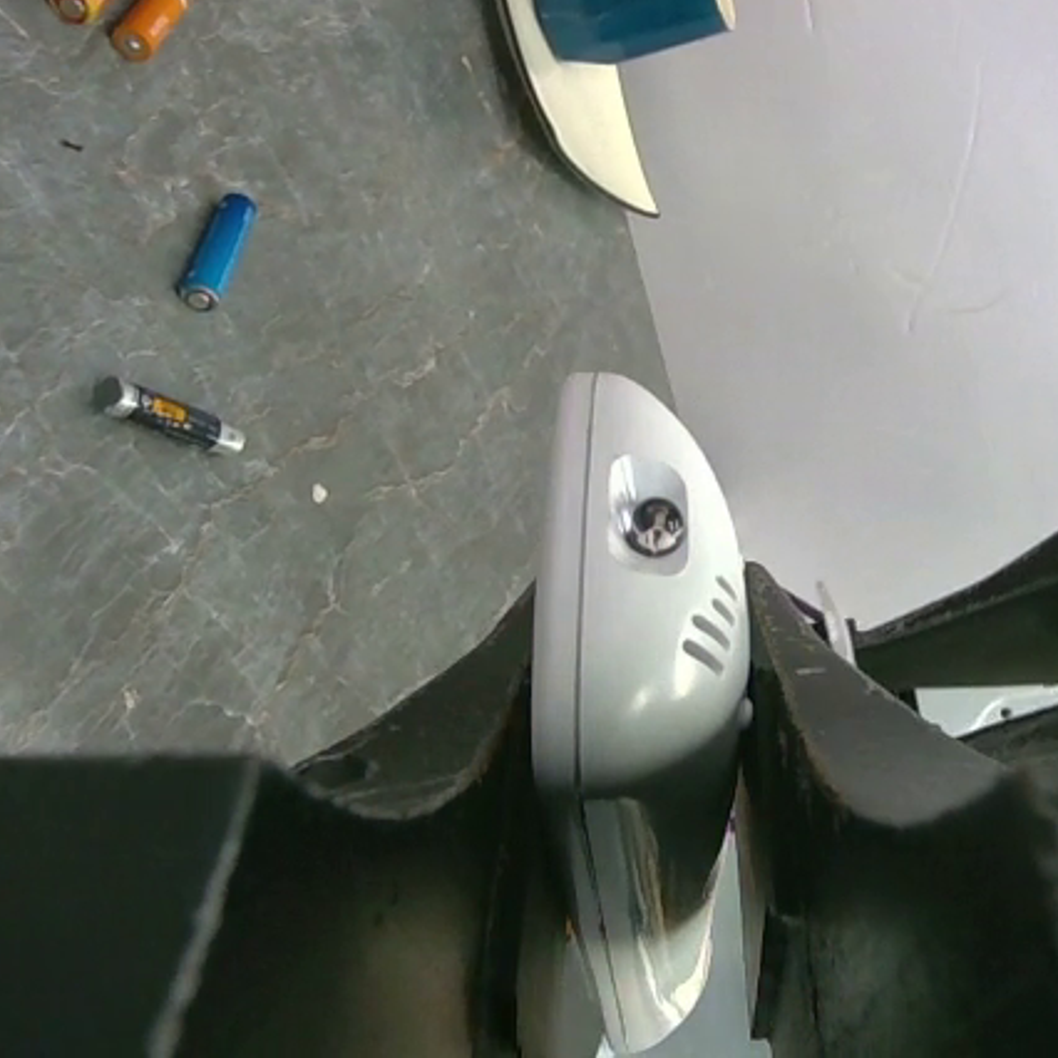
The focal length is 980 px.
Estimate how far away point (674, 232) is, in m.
0.766
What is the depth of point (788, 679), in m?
0.099
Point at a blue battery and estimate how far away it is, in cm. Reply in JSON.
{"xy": [217, 257], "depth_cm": 27.8}
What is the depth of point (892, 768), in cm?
7.6
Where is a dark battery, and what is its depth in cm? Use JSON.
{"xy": [127, 401], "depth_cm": 23.6}
